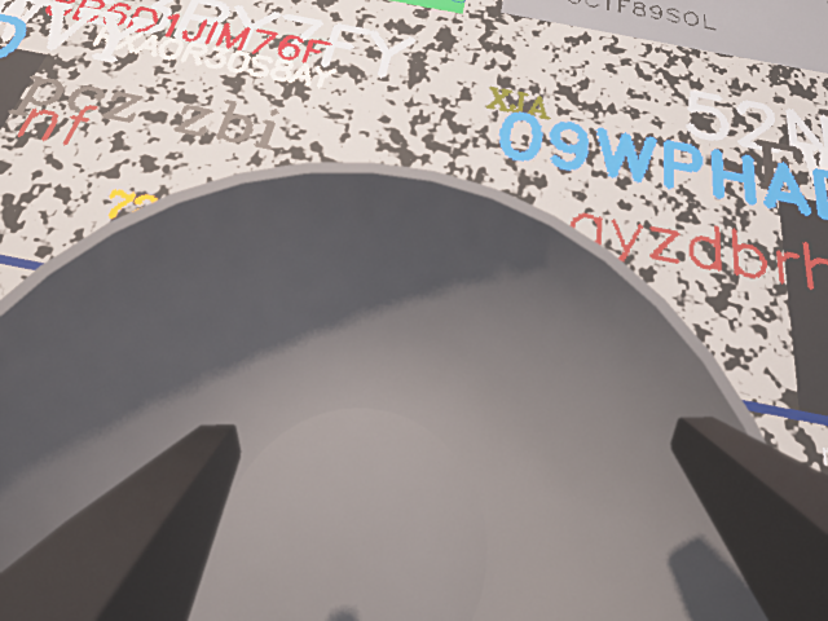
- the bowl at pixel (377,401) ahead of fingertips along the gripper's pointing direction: 2 in
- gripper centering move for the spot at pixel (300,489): 2 in left, then 2 in down
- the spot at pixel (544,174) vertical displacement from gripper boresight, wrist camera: 1 in up
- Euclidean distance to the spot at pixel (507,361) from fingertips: 2 in
